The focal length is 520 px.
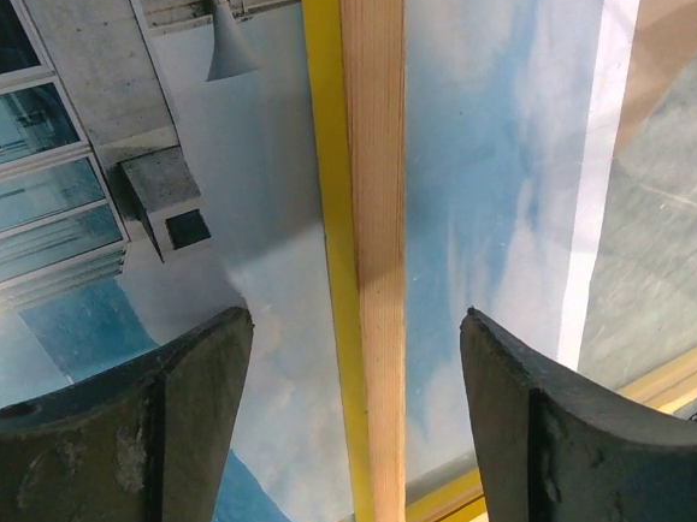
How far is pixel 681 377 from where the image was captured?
330 mm

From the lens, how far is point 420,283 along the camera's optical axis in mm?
177

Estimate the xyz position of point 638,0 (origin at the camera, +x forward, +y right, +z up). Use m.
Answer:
(0.154, 0.090, 0.081)

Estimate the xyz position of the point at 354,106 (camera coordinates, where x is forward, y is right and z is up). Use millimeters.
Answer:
(124, 2, 37)

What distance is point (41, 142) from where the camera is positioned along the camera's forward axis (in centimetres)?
10.8

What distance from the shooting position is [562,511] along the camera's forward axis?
0.068 m

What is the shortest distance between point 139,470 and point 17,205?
2.59 inches

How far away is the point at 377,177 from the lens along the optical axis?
0.442 feet

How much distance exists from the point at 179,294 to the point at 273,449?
3.11 inches

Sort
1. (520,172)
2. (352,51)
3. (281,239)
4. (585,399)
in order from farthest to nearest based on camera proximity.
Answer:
1. (520,172)
2. (281,239)
3. (352,51)
4. (585,399)

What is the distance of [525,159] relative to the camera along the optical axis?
0.168 metres

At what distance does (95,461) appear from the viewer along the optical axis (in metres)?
0.071

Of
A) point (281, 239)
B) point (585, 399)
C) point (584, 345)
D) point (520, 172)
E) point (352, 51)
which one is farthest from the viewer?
point (584, 345)

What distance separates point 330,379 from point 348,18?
0.386 ft

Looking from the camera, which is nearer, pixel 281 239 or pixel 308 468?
pixel 281 239

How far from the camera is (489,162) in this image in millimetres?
162

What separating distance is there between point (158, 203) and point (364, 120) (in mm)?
53

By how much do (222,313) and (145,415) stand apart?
55 millimetres

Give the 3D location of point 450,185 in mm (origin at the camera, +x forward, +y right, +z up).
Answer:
(160, 32, 23)

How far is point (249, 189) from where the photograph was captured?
13.3 cm

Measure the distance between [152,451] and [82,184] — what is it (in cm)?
6.2

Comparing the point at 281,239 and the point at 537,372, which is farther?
the point at 281,239
